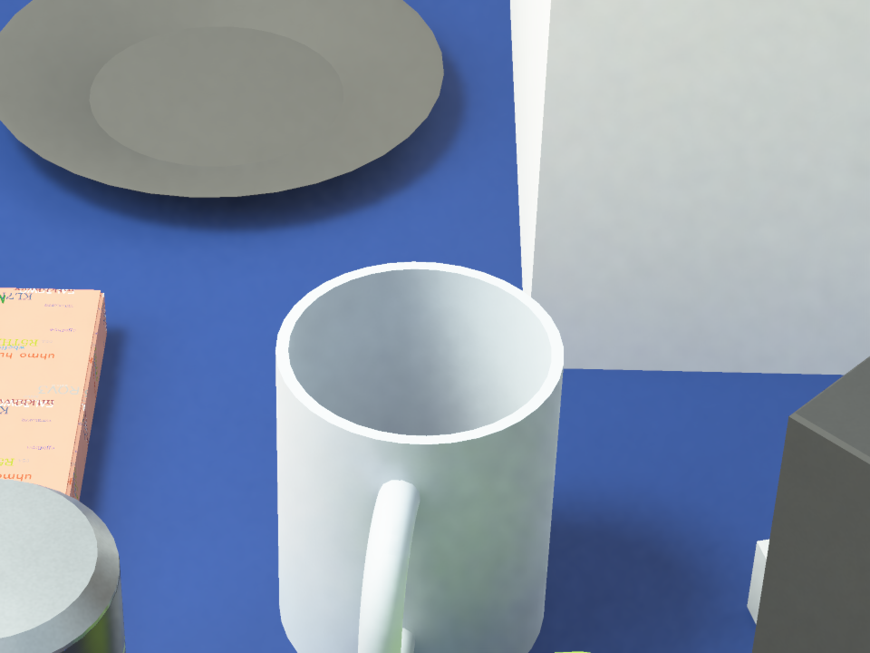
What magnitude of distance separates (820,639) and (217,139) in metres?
0.394

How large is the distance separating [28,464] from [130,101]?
0.197 meters

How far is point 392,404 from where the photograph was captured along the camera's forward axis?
65.8cm

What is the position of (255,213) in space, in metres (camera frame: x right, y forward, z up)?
(-0.058, 0.794, 0.036)

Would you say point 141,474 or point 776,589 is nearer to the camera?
point 776,589

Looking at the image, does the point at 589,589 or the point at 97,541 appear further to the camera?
the point at 589,589

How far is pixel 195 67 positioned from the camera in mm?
853

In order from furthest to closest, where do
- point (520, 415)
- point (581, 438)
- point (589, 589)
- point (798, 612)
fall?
point (581, 438) > point (589, 589) > point (520, 415) > point (798, 612)

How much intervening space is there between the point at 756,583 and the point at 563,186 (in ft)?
0.412

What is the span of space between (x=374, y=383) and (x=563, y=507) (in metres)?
0.074

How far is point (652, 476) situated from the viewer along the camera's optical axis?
702 millimetres

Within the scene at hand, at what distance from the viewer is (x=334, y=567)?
0.611 meters

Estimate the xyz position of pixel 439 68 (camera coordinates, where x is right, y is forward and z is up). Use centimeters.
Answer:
(0.1, 83.5, 8.7)

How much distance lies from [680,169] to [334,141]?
0.509ft

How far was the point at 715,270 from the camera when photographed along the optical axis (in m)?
0.715

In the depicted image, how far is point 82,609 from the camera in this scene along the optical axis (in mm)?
470

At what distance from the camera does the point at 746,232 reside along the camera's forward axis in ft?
2.319

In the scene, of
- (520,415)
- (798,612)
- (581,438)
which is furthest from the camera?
(581,438)

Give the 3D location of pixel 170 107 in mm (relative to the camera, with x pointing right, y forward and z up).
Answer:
(-89, 833, 73)

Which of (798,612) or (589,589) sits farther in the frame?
(589,589)

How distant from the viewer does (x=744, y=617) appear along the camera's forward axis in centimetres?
65.9

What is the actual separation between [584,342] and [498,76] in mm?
160

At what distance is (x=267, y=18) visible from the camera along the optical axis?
0.874 metres
